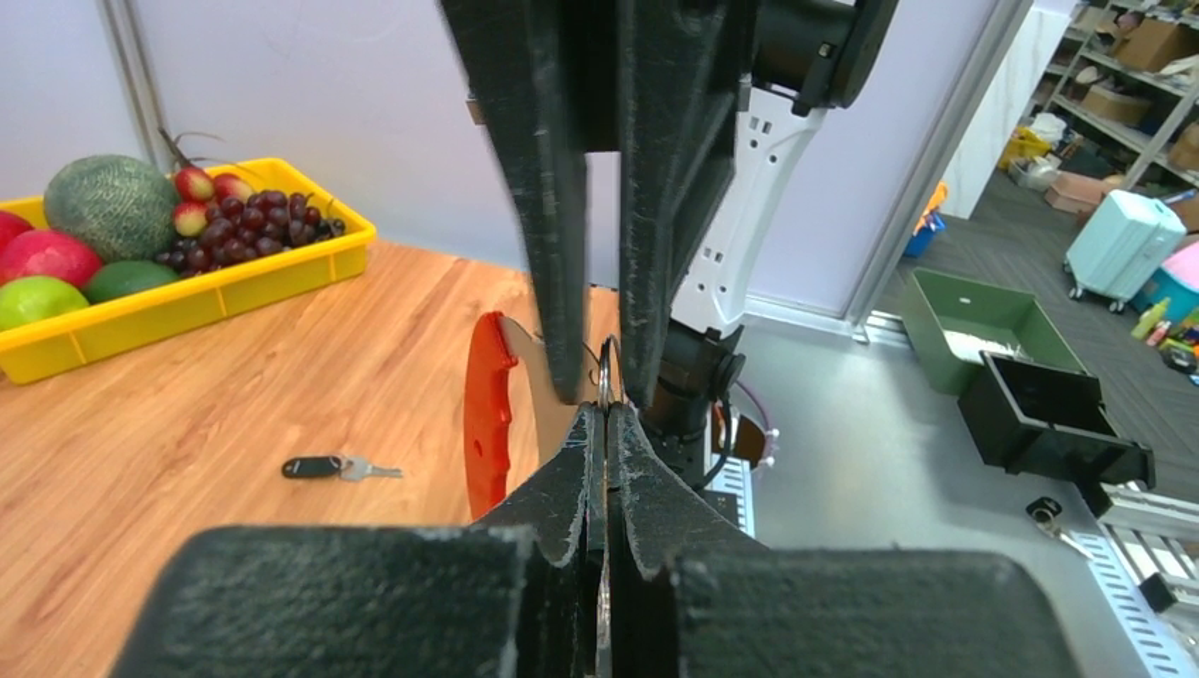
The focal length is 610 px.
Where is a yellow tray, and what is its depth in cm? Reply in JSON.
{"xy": [81, 338], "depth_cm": 54.5}
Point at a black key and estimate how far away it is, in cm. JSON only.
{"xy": [306, 466], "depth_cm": 51.9}
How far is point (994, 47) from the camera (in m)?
0.65
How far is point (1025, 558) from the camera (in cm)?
58.3
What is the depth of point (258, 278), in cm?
64.9
